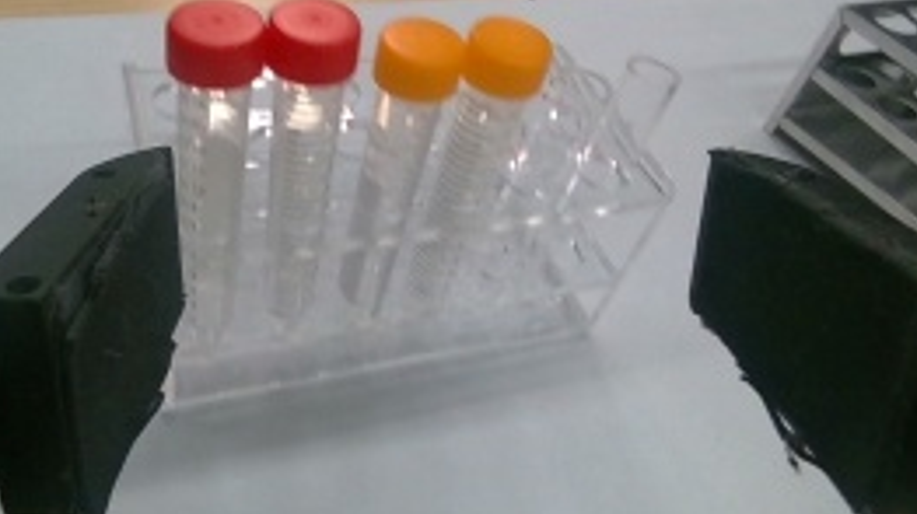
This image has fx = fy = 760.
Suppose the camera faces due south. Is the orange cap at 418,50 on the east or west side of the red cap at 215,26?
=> west
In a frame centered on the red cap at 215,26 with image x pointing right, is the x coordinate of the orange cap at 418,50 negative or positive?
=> positive
